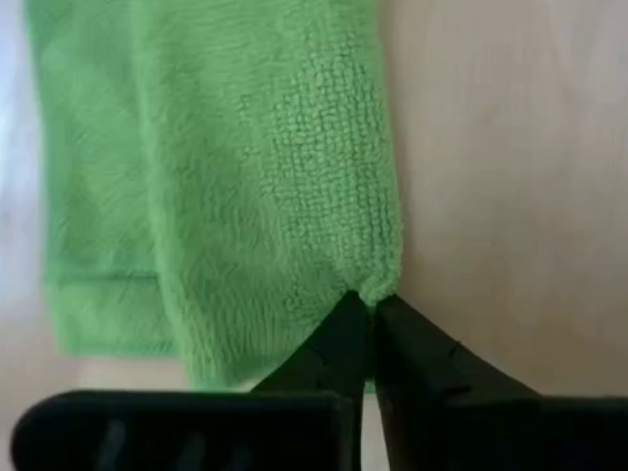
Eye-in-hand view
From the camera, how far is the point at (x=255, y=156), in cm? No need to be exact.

Its depth is about 12 cm.

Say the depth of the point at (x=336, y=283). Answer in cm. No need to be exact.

11 cm from the camera.

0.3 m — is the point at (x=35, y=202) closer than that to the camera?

Yes

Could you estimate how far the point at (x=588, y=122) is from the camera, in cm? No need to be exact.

It's about 10 cm away.

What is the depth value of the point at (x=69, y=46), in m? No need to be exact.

Somewhere near 0.14 m.

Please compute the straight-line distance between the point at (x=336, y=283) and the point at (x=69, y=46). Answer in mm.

That's roughly 118 mm.

